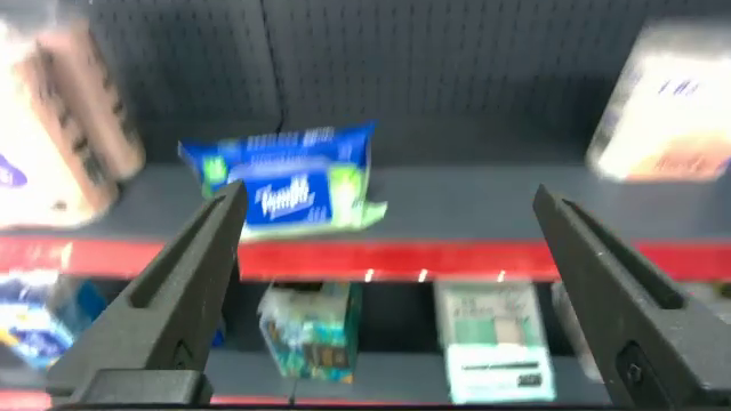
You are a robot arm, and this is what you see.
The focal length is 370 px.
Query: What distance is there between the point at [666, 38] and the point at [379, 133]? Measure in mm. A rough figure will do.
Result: approximately 357 millimetres
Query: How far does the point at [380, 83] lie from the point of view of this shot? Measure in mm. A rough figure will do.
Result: approximately 615 millimetres
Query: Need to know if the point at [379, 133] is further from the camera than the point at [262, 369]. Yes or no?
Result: no
